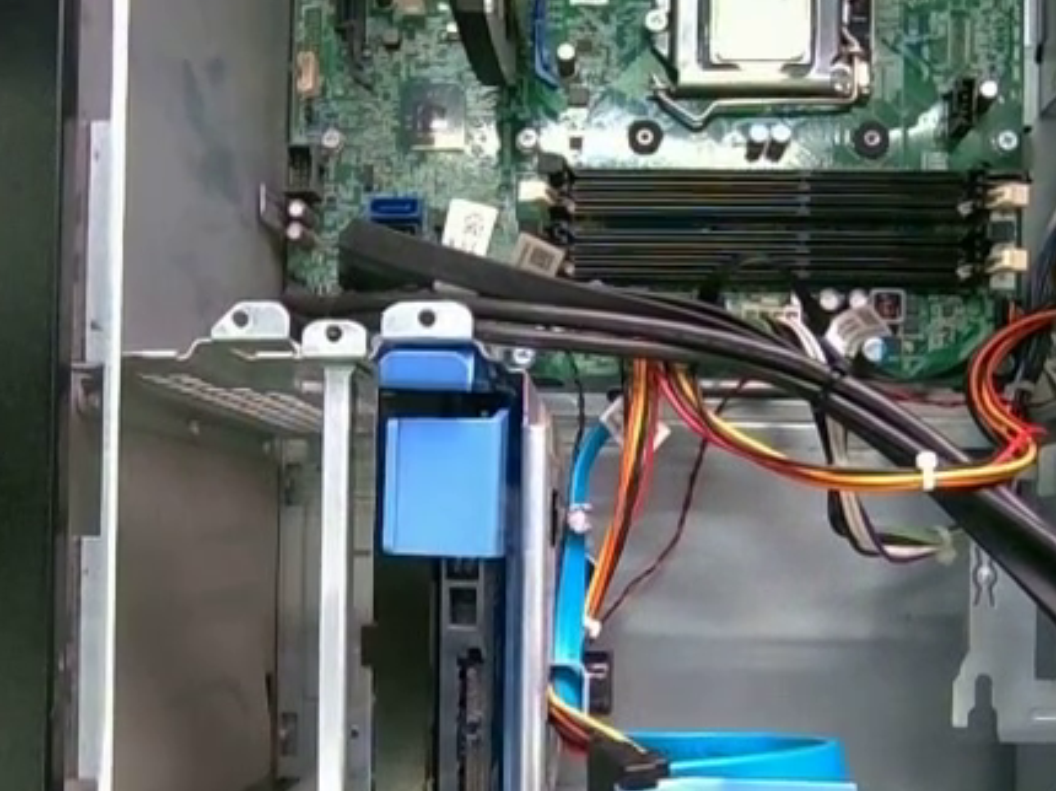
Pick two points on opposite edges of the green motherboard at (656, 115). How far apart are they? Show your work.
Actual size ≈ 24.4 cm
Edge pixels: (293, 115), (1022, 115)
Apparent size = 1022 - 293 = 729 px
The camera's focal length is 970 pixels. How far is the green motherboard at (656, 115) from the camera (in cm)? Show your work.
Depth = focal length * actual size / apparent size = 970 * 24.4 / 729 = 32.5 cm
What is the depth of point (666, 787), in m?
0.203
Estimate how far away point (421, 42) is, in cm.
32.6
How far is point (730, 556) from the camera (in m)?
0.339
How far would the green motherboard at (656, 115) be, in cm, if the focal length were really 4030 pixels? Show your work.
Depth = focal length * actual size / apparent size = 4030 * 24.4 / 729 = 134.9 cm
